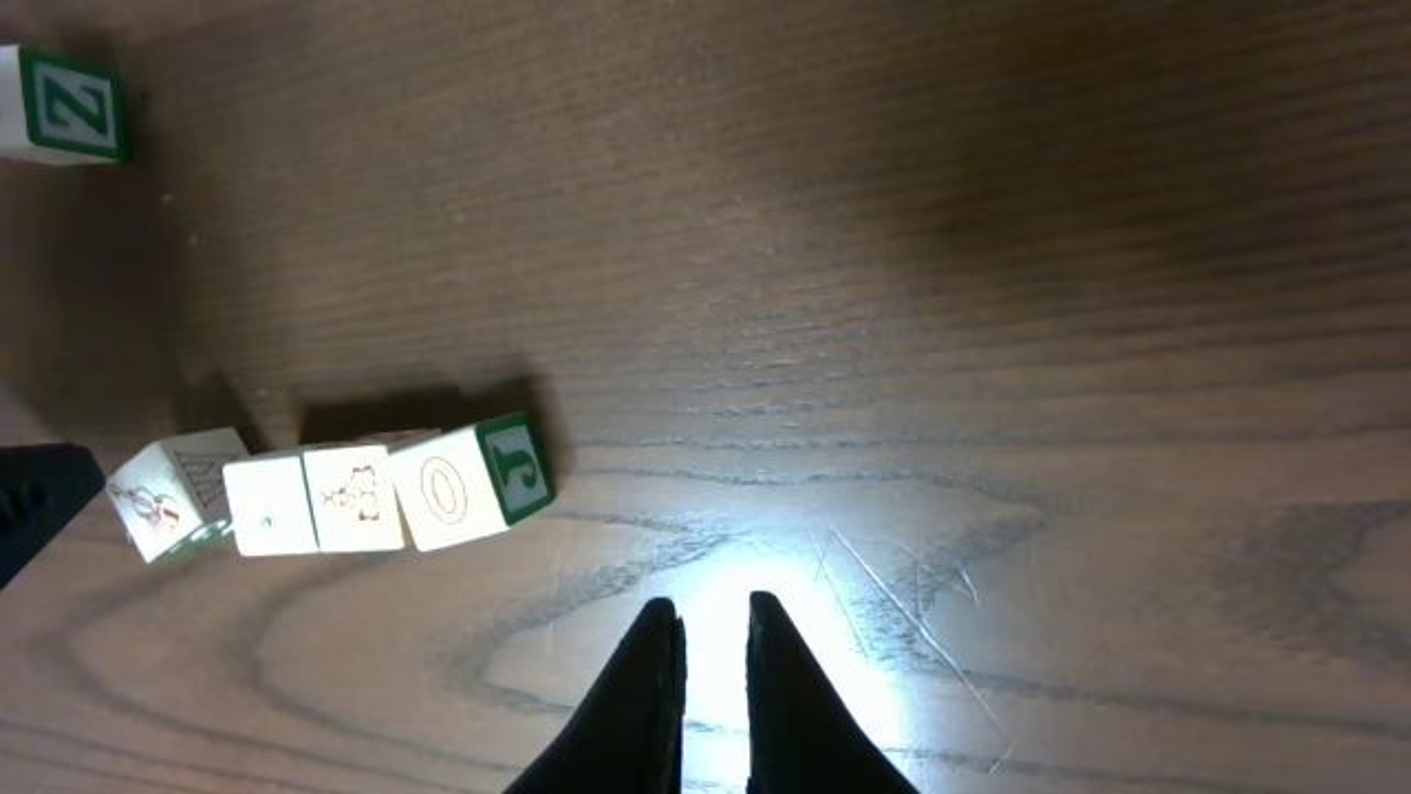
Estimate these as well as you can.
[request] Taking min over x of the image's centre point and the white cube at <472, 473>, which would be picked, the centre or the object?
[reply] The object.
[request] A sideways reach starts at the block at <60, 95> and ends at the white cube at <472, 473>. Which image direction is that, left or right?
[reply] Right.
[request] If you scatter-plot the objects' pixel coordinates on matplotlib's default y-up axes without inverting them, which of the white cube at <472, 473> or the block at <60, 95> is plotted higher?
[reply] The white cube.
